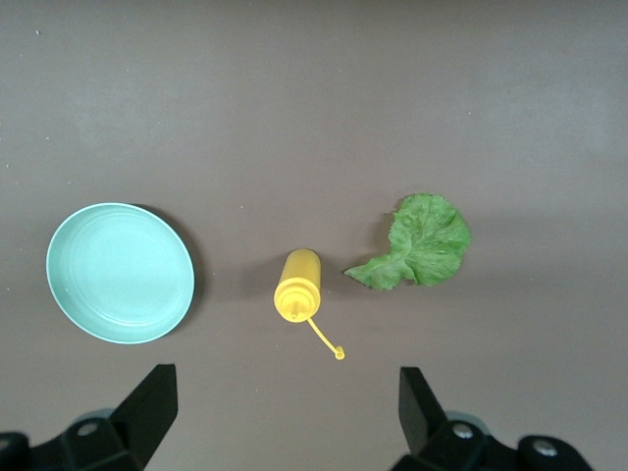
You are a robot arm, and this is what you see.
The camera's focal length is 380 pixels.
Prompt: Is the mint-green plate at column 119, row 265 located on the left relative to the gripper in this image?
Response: yes

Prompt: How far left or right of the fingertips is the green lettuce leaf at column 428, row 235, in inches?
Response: right 6.4 inches

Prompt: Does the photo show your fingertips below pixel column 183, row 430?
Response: no

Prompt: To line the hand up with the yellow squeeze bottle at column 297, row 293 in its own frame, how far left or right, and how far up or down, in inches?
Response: left 0.2 inches and down 0.8 inches

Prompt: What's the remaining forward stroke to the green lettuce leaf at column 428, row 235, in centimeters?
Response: about 34.1 centimeters

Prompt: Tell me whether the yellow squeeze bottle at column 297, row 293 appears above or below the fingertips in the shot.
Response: above

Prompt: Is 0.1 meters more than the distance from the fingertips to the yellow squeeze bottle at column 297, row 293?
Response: no

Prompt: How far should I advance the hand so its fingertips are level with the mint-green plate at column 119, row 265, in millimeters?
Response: about 360 millimeters

